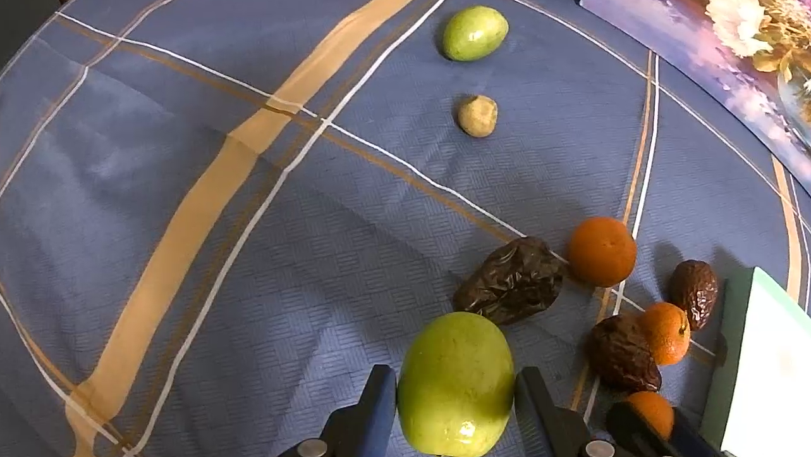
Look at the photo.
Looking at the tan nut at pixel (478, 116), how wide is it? About 2.6 centimetres
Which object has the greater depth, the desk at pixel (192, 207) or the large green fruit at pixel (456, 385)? The desk
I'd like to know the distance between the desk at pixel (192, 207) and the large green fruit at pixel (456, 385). About 16.3 centimetres
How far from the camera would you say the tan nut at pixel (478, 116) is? About 20.9 centimetres
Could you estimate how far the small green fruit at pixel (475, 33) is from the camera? About 22.0 centimetres
